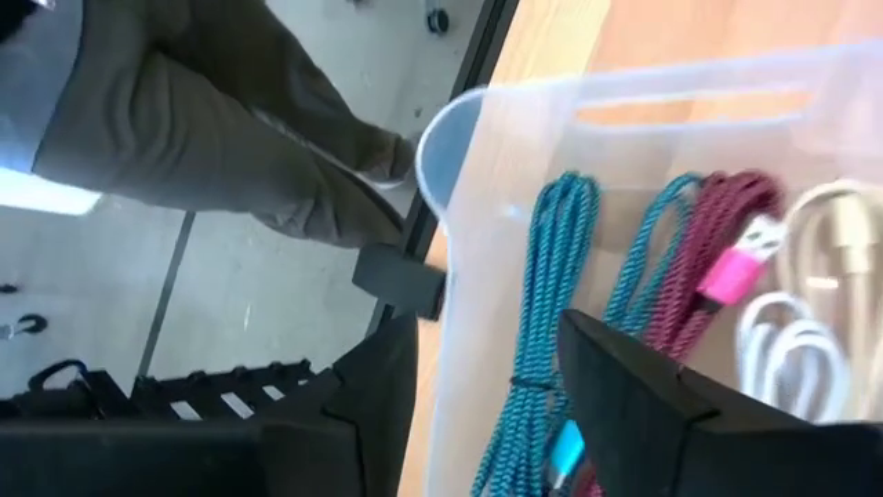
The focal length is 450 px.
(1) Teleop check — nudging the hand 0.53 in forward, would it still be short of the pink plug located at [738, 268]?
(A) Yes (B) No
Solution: A
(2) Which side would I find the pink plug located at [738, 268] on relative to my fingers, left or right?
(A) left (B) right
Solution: B
